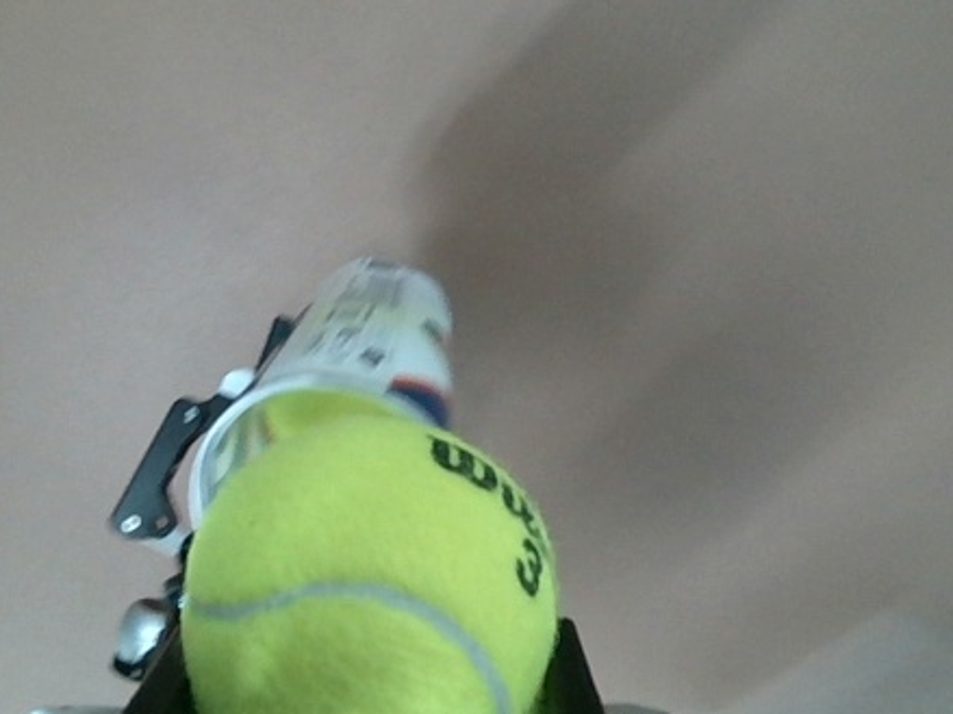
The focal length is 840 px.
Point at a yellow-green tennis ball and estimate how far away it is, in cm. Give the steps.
Position in the image: (370, 576)
Opposite edges: (183, 627), (554, 627)
Apparent size = 554 - 183 = 371 px
Actual size ~ 5.8 cm
Distance from the camera = focal length * actual size / apparent size = 840 * 5.8 / 371 = 13.1 cm
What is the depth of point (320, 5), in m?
0.433
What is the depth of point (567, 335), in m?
0.510
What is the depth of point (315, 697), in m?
0.120
